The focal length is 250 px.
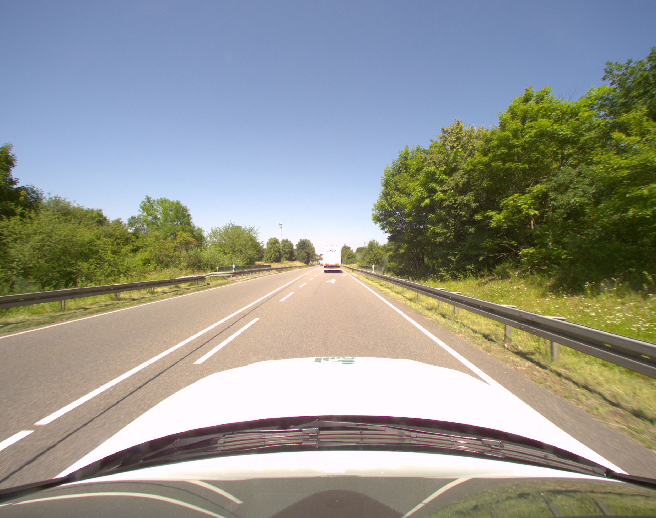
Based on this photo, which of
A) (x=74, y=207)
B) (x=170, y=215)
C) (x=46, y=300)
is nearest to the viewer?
(x=46, y=300)

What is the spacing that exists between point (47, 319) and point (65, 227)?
836 centimetres

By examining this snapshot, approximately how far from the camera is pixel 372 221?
25.5 m

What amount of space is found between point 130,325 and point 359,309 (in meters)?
6.16

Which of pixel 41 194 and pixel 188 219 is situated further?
pixel 188 219

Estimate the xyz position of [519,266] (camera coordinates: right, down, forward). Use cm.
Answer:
(913, 35, 1199)

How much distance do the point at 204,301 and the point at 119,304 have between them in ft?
8.94

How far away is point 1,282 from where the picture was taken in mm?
9099

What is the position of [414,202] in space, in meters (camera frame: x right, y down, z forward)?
(5.98, -3.87, 17.45)

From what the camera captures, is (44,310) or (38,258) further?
(38,258)

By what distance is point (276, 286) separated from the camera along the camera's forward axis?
16437mm

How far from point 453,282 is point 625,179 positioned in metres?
8.33

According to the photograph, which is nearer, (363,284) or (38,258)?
(38,258)

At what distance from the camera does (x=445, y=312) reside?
7.15m

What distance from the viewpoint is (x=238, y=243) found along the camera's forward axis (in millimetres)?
37619

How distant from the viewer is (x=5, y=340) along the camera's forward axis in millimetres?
5225

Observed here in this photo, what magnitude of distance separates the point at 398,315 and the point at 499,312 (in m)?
2.95

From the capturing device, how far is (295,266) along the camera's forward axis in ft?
226

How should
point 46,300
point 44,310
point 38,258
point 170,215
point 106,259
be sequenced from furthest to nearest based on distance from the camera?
point 170,215 > point 106,259 > point 38,258 > point 44,310 > point 46,300

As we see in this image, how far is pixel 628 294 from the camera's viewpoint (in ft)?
21.0

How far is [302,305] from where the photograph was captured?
9048mm

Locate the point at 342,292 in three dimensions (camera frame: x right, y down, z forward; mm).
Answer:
(701, 1629, 12442)

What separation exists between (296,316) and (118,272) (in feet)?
41.0
